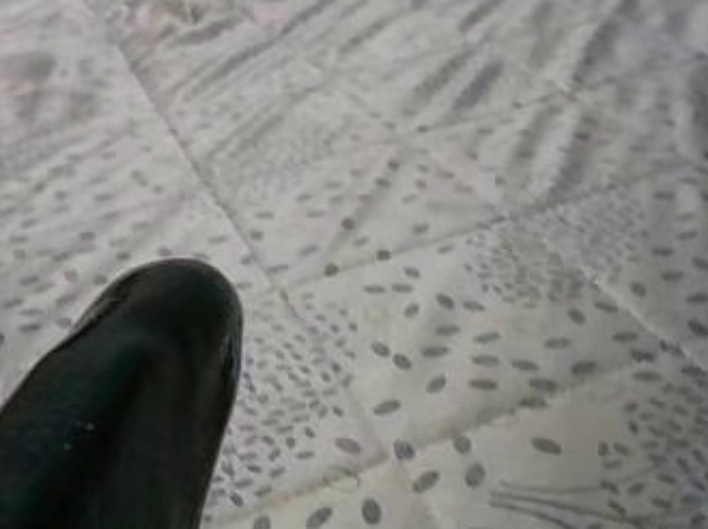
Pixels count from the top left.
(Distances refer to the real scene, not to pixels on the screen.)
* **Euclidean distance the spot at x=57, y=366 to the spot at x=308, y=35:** 53.6 cm
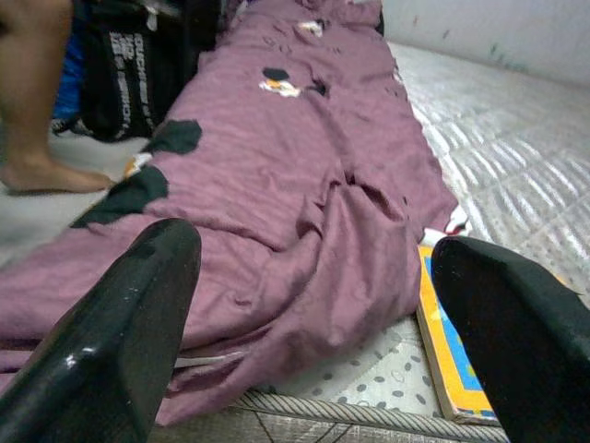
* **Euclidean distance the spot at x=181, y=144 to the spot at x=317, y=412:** 33.7 cm
